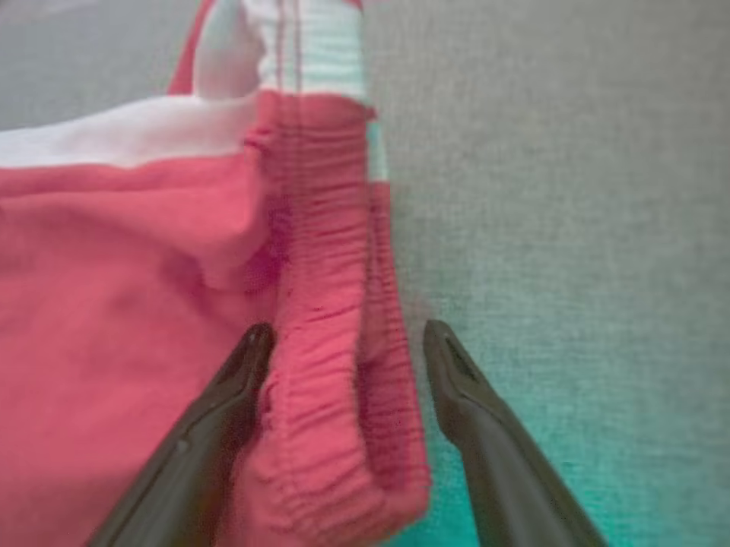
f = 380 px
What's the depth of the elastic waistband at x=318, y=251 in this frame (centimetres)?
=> 8.5 cm
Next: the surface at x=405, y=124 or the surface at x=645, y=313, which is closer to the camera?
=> the surface at x=645, y=313
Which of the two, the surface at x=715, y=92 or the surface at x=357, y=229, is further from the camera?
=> the surface at x=715, y=92
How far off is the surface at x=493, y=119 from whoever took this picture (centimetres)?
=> 13.3 cm
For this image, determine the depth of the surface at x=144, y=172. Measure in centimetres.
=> 10.9 cm
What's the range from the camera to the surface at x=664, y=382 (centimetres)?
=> 9.1 cm
